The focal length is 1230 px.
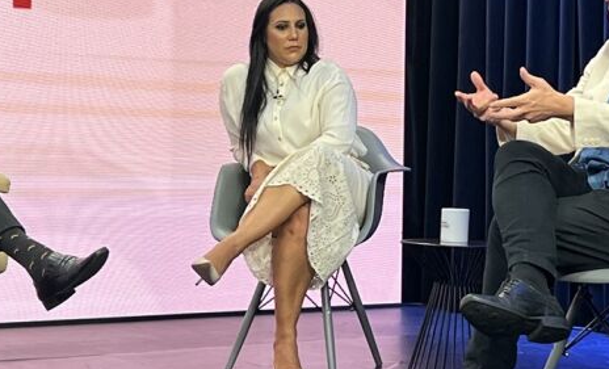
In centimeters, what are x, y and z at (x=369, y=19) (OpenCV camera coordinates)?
(29, -73, 545)

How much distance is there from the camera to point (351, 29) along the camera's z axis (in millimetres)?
5397

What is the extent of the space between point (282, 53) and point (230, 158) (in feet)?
4.72

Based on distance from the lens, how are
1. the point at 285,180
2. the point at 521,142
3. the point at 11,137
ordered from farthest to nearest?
the point at 11,137 → the point at 285,180 → the point at 521,142

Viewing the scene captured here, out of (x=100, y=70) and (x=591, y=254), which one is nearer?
(x=591, y=254)

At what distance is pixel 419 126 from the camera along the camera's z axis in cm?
584

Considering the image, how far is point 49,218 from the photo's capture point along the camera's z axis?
468cm

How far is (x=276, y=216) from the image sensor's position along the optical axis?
3.34 m

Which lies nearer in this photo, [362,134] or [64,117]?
[362,134]

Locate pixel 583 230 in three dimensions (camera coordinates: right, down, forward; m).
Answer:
(0.60, 0.10, 2.71)

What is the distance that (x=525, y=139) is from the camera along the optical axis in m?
2.88

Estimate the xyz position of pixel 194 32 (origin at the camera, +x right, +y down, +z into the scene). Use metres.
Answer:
(-0.45, -0.62, 5.00)

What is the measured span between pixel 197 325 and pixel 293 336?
57.8 inches

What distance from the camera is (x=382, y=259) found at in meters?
5.51

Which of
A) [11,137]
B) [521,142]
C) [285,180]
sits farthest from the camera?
[11,137]

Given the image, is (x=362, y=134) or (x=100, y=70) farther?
(x=100, y=70)

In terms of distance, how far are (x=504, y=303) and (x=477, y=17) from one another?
10.8 ft

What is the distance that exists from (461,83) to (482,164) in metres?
0.38

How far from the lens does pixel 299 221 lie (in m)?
3.40

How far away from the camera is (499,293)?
2.40 metres

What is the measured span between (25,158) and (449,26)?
212cm

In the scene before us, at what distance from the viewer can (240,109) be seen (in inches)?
146

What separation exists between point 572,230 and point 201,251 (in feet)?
8.42
